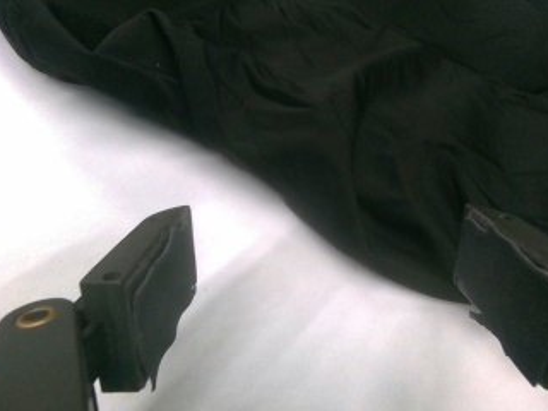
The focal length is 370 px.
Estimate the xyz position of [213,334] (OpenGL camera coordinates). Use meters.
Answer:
(-0.020, -0.042, -0.121)

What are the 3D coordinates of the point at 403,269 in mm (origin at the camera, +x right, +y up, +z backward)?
(48, -24, -135)

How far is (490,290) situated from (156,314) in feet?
0.231

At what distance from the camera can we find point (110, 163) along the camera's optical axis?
0.486ft

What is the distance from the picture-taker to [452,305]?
13.8 centimetres

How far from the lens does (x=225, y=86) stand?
134 millimetres

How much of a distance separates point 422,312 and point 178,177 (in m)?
0.107

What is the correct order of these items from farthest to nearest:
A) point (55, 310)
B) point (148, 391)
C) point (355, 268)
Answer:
point (355, 268) > point (148, 391) > point (55, 310)

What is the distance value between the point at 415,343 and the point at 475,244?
6.1 centimetres

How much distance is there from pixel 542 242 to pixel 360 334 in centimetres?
7.1

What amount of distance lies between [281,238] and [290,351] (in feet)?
0.135

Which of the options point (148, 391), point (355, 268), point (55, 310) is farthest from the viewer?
point (355, 268)

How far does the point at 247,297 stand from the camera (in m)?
0.129

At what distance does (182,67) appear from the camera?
0.413 ft

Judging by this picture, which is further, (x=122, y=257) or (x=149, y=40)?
(x=149, y=40)

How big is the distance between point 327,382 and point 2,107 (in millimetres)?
164

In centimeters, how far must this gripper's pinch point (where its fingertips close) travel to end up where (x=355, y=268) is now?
3.6

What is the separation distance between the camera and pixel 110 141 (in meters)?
0.153

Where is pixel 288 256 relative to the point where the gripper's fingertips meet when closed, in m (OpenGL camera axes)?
(-0.009, -0.011, -0.026)

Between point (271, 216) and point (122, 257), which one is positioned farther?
point (271, 216)

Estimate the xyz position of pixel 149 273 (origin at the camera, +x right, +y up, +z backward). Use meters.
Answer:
(-0.024, -0.013, -0.072)

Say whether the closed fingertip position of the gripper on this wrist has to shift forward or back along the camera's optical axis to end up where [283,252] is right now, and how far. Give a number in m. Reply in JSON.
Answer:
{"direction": "forward", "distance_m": 0.027}

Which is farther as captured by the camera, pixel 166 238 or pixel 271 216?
pixel 271 216

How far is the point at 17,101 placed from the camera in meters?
0.157

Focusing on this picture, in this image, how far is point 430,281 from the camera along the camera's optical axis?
0.440ft

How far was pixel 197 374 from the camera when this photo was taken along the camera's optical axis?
115 mm

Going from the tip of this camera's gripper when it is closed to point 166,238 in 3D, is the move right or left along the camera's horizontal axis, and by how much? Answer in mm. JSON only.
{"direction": "left", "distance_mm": 38}
